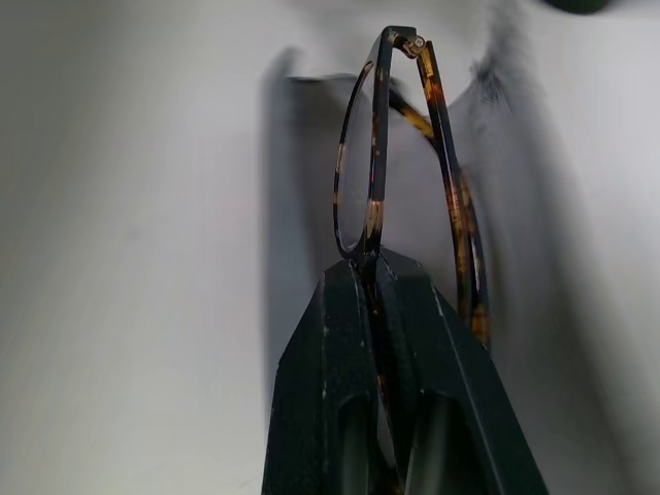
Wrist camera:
**What is the depth value of the surface at (629, 338)?**
0.147m

**The surface at (289, 263) closer than the surface at (336, 306)? (yes/no)**
No

**Which of the surface at (343, 343) or the surface at (476, 299) is the shorter distance from the camera?**
The surface at (343, 343)

**Depth of the surface at (291, 223) from the viewer?**
0.158m

**Tell me the distance from the viewpoint to the surface at (389, 276).**
0.077m

**Say how far the surface at (476, 299) is from the surface at (389, 276).**
0.052m

**Say how far the surface at (289, 263) is from the surface at (291, 223).**
0.016m

